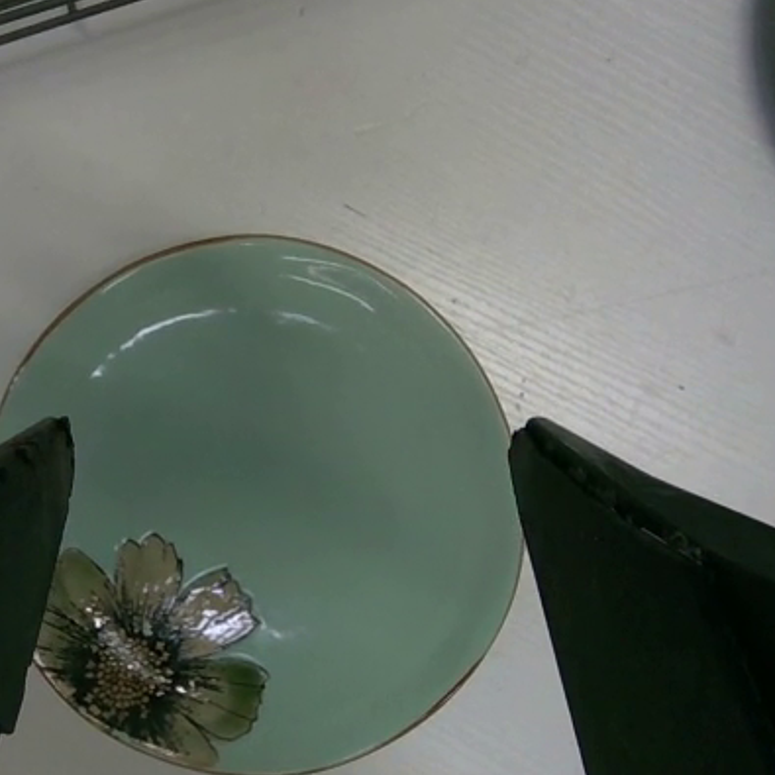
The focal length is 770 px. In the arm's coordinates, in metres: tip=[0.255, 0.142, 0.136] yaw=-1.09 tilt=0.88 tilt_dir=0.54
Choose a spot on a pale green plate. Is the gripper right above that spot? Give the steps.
Pale green plate: pixel (279, 414)
Spot straight below the gripper: (320, 388)
Error right in the image ≈ -0.016 m
Error up in the image ≈ -0.011 m
Image right, in the arm's axes = (cos(yaw), sin(yaw)) = (cos(-1.09), sin(-1.09)) = (0.462, -0.887)
Image up, in the arm's axes = (-sin(yaw), cos(yaw)) = (0.887, 0.462)
Move = error right × image right + error up × image up = -0.016 × (0.462, -0.887) + (-0.011) × (0.887, 0.462) = (-0.017, 0.009) m
Goal = tip + move = (0.255, 0.142) + (-0.017, 0.009) = (0.238, 0.151) m
Length of the move = √((-0.017)² + 0.009²) = 0.019 m
Lined up (within 0.02 m)? 0.019 < 0.02, so yes
